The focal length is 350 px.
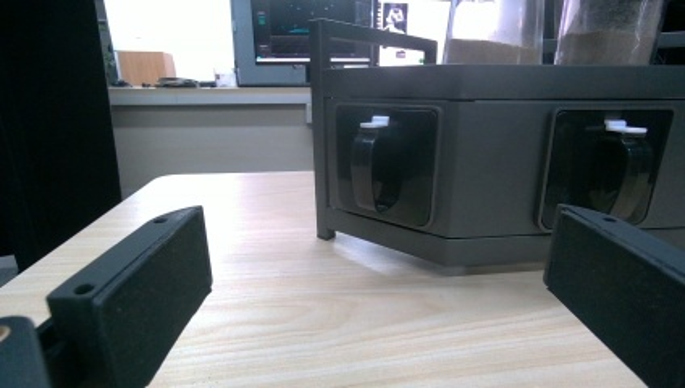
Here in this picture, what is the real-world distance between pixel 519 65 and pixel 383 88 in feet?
0.335

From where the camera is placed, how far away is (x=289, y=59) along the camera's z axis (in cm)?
184.2

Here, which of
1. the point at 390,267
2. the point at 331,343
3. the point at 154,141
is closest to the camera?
the point at 331,343

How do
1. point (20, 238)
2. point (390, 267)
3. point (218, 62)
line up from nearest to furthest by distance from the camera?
point (390, 267), point (20, 238), point (218, 62)

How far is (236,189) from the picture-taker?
58.1 cm

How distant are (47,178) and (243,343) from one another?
4.489 feet

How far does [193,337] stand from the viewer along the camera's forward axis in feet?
0.717

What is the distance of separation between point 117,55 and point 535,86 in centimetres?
408.7

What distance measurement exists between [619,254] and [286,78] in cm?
196.7

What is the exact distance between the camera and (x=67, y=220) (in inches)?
48.92

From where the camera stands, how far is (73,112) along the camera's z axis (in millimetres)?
1180

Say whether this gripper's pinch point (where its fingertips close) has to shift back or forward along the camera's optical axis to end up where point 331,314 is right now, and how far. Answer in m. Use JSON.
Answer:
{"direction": "forward", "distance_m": 0.131}

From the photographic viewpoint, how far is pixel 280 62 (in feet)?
6.041

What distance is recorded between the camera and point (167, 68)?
3408 millimetres

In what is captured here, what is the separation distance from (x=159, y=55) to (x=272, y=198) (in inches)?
139.51

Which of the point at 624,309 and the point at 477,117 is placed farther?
the point at 477,117

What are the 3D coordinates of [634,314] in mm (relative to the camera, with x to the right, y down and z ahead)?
(60, 25, 72)

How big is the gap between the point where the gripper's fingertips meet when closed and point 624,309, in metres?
0.066

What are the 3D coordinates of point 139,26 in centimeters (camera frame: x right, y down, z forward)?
(-203.4, -168.9, 349.9)

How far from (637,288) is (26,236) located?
151.4 cm

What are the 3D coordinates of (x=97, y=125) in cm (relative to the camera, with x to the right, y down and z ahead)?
(-85.3, -24.3, 121.7)

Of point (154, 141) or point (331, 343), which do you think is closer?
point (331, 343)

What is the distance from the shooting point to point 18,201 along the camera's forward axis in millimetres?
1104

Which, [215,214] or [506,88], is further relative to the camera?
[215,214]

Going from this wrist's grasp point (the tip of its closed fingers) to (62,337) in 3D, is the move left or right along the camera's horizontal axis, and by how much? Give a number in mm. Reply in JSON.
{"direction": "left", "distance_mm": 56}

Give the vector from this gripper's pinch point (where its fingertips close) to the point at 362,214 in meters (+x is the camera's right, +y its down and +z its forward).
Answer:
(0.010, 0.011, 0.220)

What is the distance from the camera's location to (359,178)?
0.289 metres
